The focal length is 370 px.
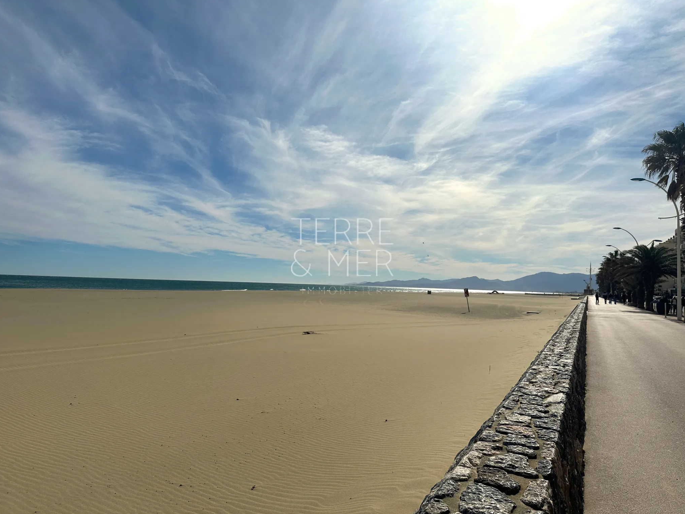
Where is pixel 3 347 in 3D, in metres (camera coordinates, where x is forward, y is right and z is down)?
(12.52, -11.39, 3.07)

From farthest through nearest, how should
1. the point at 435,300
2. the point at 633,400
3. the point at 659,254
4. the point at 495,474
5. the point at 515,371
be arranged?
the point at 435,300 > the point at 659,254 > the point at 515,371 > the point at 633,400 > the point at 495,474

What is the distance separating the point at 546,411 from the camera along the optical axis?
4279mm

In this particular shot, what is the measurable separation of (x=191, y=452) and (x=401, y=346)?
425 inches

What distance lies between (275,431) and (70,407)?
4.22 meters

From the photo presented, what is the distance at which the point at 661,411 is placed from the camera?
256 inches

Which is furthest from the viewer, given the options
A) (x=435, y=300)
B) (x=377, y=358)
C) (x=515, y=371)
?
(x=435, y=300)

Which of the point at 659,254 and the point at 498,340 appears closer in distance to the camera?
the point at 498,340

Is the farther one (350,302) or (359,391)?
(350,302)

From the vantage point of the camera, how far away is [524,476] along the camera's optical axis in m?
2.86

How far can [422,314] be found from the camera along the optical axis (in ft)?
107

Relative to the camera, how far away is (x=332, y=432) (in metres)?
6.34

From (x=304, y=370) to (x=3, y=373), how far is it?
757 cm

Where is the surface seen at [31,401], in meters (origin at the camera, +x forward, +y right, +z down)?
(7.50, -6.25, 2.91)

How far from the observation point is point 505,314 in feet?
109

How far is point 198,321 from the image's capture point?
21.6 meters

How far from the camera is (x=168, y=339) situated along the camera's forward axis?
15.2m

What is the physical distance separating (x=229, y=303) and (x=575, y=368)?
35.0 m

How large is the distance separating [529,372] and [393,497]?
340 centimetres

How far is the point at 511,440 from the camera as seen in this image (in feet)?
11.6

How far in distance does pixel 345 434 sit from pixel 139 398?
4.57 m

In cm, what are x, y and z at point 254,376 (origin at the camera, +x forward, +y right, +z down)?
(980, -231, 315)
